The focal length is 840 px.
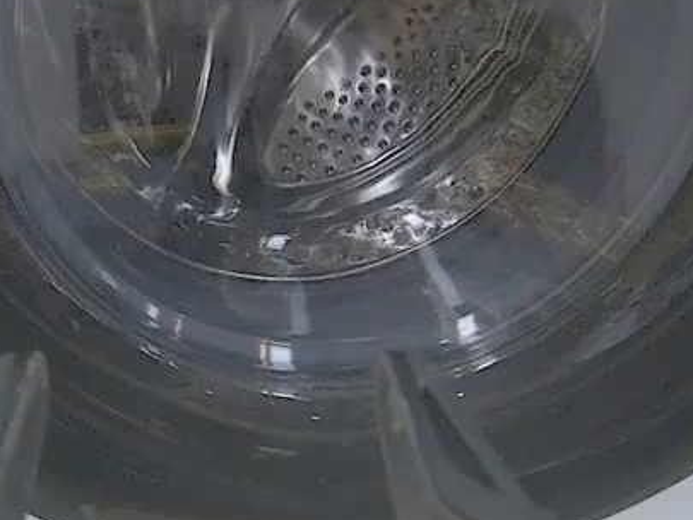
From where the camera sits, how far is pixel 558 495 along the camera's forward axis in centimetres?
41.4

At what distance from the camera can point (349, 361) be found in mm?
421

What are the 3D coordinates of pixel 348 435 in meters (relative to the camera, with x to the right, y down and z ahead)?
(0.000, 0.085, 0.401)

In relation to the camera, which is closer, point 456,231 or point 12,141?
point 12,141

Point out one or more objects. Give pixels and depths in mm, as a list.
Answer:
- washing machine door (372, 129): 407 mm

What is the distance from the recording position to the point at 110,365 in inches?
14.86

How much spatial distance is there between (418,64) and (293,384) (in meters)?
0.160

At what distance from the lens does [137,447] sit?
0.380 metres

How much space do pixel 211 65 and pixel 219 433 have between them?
0.169m

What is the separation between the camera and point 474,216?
43.5cm

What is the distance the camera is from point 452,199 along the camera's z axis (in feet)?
1.413

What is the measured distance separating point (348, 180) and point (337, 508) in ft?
0.526

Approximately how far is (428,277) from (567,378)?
8.3 cm

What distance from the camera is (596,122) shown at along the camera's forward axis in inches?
16.38

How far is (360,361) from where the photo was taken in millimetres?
421

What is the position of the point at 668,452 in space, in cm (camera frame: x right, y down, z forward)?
(14.9, 9.1, 40.9)
